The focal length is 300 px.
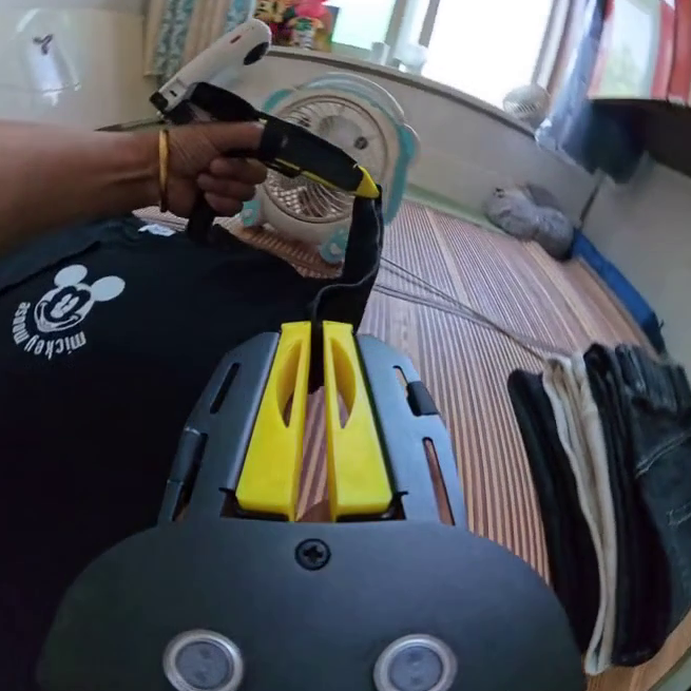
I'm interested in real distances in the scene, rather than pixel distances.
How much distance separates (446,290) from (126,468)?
33.53 inches

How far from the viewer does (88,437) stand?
11.18 inches

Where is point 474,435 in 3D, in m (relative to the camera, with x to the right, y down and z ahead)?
(0.225, 0.156, 0.484)

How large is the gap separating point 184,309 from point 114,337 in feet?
0.434

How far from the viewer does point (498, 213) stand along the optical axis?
67.76 inches

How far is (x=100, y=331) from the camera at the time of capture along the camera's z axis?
38.2 centimetres

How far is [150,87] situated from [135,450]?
8.808 feet

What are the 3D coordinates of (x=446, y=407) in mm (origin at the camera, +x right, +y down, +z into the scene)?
(181, 111, 511)

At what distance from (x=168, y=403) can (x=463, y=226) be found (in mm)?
1589

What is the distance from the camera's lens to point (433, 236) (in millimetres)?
1175

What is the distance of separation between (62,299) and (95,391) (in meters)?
0.235

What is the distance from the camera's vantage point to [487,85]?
163.3 centimetres

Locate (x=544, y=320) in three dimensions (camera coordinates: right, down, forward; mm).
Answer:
(703, -78, 918)

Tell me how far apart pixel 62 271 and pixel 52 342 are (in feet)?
0.677

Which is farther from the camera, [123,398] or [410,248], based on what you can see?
[410,248]

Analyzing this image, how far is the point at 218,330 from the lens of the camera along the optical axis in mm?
465

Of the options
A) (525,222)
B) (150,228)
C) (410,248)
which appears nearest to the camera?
(150,228)

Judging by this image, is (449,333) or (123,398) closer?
(123,398)

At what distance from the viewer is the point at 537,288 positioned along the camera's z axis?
110.9 cm

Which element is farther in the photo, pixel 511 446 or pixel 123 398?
pixel 511 446

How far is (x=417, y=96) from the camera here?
5.044 ft

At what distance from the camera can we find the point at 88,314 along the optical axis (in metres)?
0.390

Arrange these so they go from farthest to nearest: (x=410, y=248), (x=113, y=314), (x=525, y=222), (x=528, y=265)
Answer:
(x=525, y=222) > (x=528, y=265) > (x=410, y=248) > (x=113, y=314)
